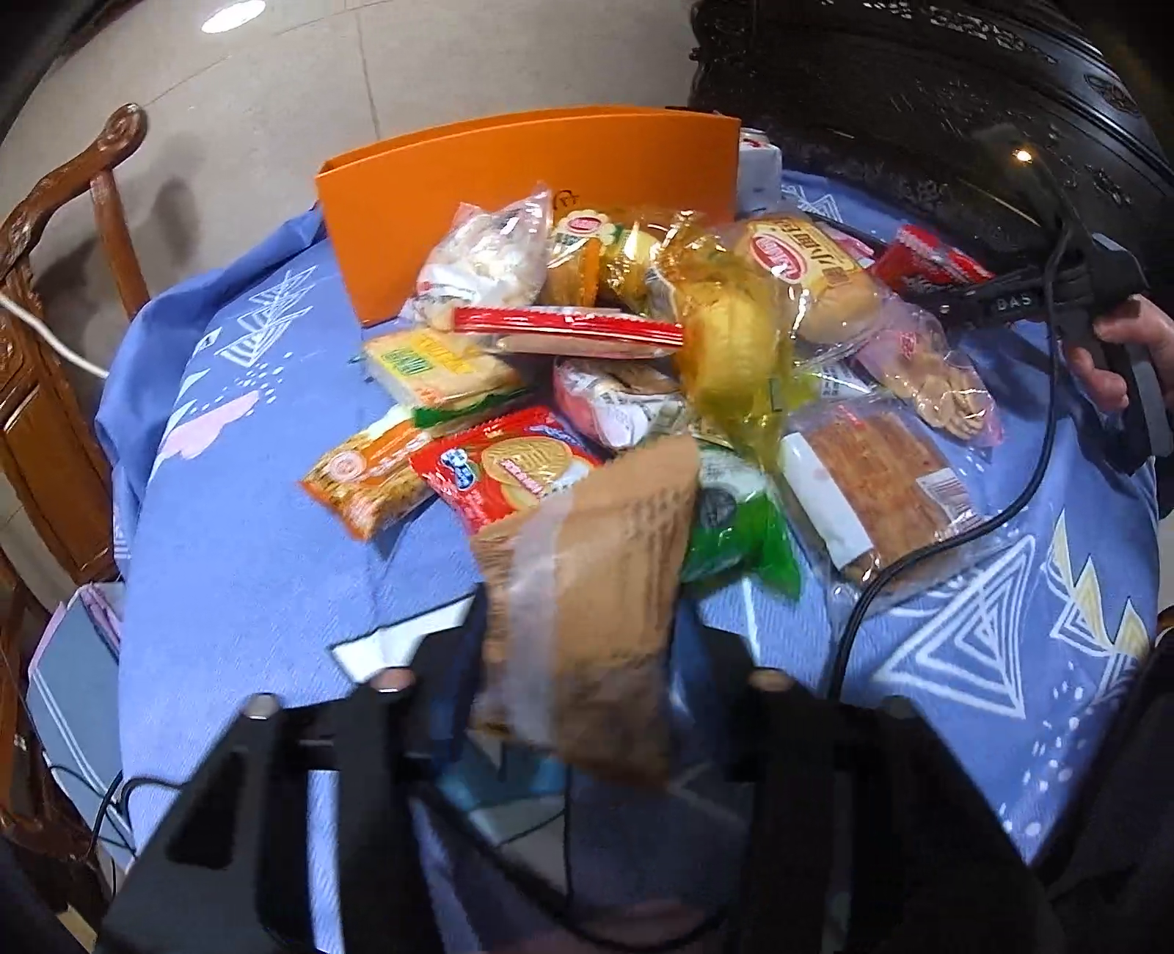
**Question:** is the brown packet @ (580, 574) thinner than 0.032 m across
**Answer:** no

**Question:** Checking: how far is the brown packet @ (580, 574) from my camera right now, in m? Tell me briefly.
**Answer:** The camera sees the brown packet @ (580, 574) at a depth of 0.095 m.

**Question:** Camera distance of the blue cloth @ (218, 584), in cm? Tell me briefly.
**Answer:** Measured from the camera, the blue cloth @ (218, 584) is 15.2 cm away.

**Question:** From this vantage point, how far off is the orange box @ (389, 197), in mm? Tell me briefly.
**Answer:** The z-distance from the camera to the orange box @ (389, 197) is 219 mm.

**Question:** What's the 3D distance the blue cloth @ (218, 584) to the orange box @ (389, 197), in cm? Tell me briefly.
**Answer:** A string stretched from the blue cloth @ (218, 584) to the orange box @ (389, 197) would measure 23.6 cm.

